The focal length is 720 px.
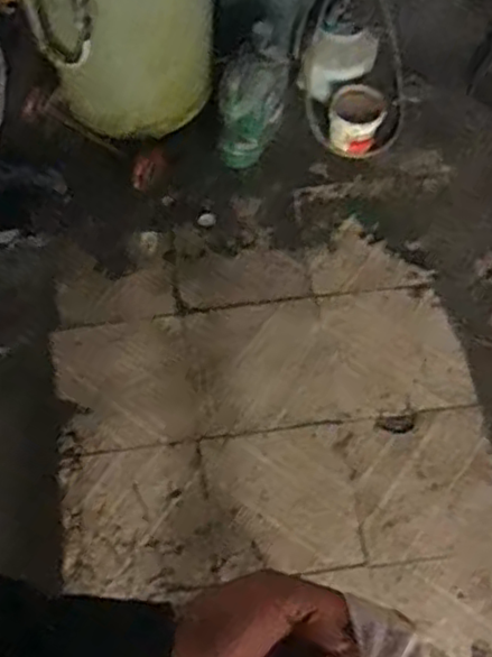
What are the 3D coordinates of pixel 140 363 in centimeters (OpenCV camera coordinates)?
(-23.9, 8.1, 162.3)

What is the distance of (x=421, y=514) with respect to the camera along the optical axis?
149.7 centimetres

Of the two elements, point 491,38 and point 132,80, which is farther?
point 491,38

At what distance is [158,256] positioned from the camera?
1765mm

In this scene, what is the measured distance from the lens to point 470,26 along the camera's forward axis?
2.270 m

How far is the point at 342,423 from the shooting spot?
5.182 ft

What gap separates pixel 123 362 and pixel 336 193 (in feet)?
2.223

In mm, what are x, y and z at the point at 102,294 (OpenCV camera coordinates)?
(-343, -80, 1712)

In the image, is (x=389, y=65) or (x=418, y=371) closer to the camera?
(x=418, y=371)

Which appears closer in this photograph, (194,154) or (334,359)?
(334,359)

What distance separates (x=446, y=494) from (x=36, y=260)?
1074 millimetres

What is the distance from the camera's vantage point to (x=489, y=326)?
1.705 meters

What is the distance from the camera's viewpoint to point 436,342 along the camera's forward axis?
167.8cm

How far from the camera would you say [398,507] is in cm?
150.1

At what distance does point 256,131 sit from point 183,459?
829 millimetres

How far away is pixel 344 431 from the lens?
1.575 meters

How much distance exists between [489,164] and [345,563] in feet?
3.564

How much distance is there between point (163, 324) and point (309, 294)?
35.6cm

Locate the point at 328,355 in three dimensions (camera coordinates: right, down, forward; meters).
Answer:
(0.186, 0.064, 1.641)

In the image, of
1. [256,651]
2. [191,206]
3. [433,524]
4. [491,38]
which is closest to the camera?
[256,651]

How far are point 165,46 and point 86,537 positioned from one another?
1070mm

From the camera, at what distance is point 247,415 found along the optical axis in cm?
157.0

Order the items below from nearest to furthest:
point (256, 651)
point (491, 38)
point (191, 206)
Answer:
point (256, 651) < point (191, 206) < point (491, 38)
